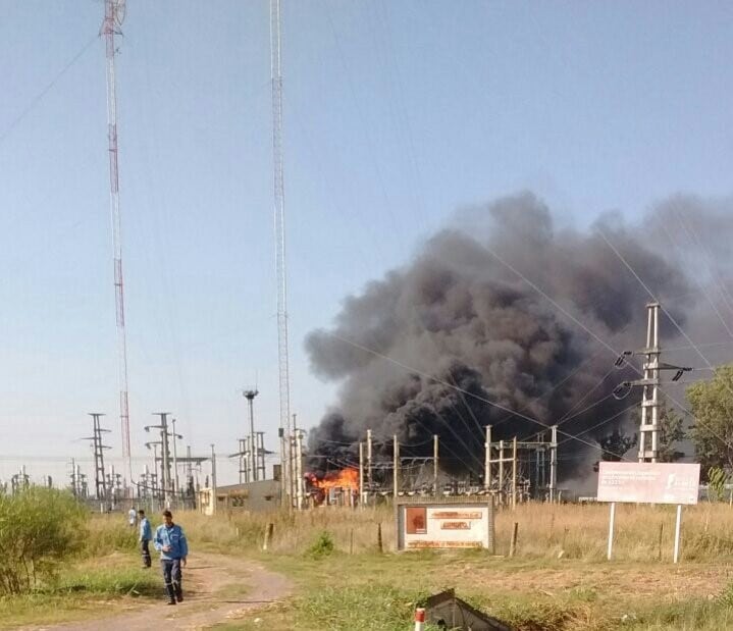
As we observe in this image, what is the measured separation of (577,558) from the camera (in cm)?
2733

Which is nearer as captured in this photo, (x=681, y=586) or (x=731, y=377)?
(x=681, y=586)

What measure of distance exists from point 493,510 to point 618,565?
4.69 m

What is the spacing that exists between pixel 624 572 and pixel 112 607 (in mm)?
13250

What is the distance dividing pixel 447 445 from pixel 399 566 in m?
51.8

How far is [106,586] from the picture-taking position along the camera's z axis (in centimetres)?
1975

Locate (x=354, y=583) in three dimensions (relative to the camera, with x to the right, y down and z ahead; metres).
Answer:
(-0.29, 6.36, 20.98)

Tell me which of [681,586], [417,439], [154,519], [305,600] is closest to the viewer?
[305,600]

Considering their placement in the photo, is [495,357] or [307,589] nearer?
[307,589]

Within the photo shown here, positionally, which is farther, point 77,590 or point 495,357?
point 495,357

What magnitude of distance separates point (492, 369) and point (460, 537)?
5041cm

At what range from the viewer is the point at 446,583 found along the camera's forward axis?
22125 millimetres

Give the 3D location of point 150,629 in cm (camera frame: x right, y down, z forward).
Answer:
(-378, 550, 1550)

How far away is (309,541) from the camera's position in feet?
106

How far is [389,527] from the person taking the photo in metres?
33.4

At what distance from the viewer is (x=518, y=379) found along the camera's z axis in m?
78.8

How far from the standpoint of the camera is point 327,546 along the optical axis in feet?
99.6

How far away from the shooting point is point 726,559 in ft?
85.4

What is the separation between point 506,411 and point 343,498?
64.9 feet

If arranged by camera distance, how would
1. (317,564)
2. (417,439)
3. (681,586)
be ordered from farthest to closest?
(417,439), (317,564), (681,586)

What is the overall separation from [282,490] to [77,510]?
104 ft

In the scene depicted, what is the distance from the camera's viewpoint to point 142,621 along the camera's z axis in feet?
53.8

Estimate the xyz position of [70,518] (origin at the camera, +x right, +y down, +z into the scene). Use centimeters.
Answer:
(-679, 466, 2034)
